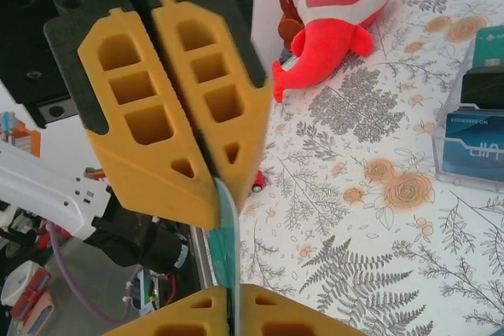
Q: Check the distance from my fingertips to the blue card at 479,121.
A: Close to 28.5 centimeters.
